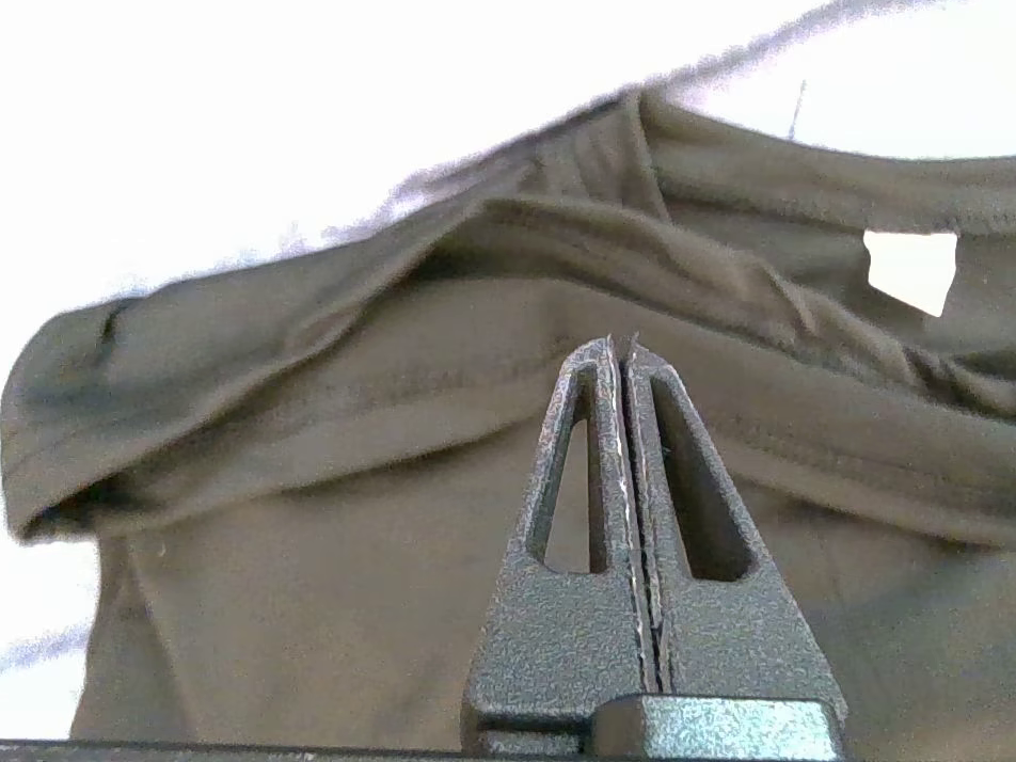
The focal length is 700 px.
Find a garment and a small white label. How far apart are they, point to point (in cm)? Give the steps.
Garment: pixel (272, 418), depth ≈ 18.5 cm
Small white label: pixel (913, 267), depth ≈ 20.4 cm
Offset across the image ≈ 18.4 cm
Depth offset = 20.4 − 18.5 = 1.9 cm
Straight-line distance = √(offset across the image² + depth offset²) = √(18.4² + 1.9²) = 18.5 cm
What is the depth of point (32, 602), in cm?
21.2
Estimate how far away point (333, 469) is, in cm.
18.5
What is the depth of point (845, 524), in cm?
20.4
